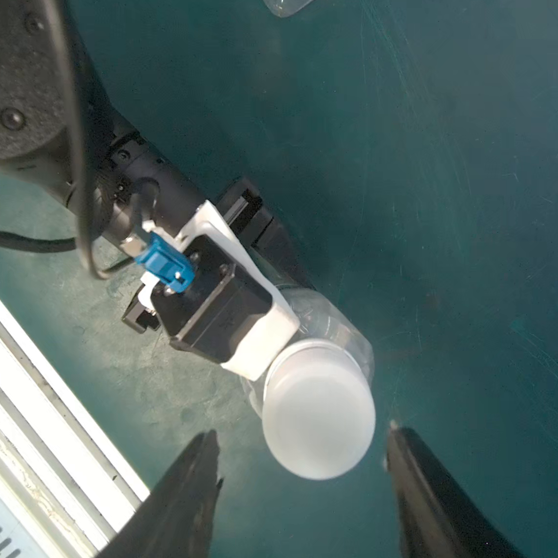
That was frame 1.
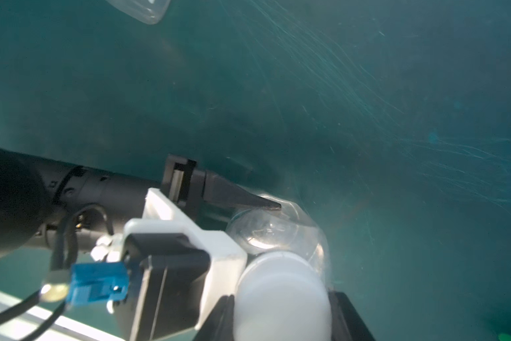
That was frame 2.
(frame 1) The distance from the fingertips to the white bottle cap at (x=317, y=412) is 2.3 centimeters.
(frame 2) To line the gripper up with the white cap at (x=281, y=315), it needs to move 0.2 centimeters to the right.
